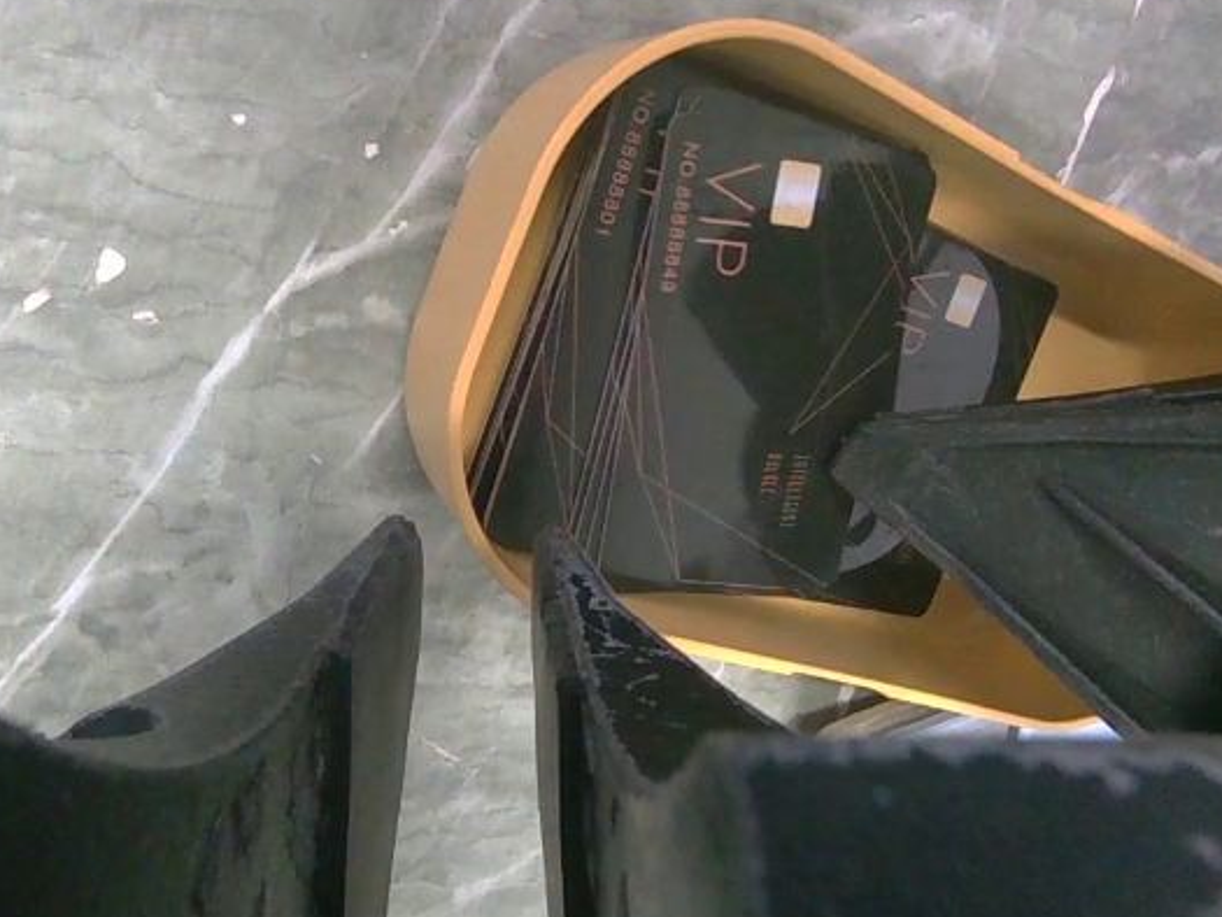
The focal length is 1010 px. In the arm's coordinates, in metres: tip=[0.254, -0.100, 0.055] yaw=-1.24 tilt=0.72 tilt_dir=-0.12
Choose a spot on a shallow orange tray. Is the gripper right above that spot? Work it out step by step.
Shallow orange tray: at (1160, 320)
Going straight down, the gripper lands at: (447, 506)
Error right in the picture ≈ 0.170 m
Error up in the picture ≈ 0.022 m
Picture right, in the arm's axes = (cos(yaw), sin(yaw)) = (cos(-1.24), sin(-1.24)) = (0.325, -0.946)
Picture up, in the arm's axes = (-sin(yaw), cos(yaw)) = (0.946, 0.325)
Move = error right × picture right + error up × picture up = 0.170 × (0.325, -0.946) + 0.022 × (0.946, 0.325) = (0.076, -0.154) m
Target = tip + move = (0.254, -0.100) + (0.076, -0.154) = (0.330, -0.254) m
Distance to move = √(0.076² + (-0.154)²) = 0.172 m
Lined up (within 0.02 m)? 0.172 ≥ 0.02, so no
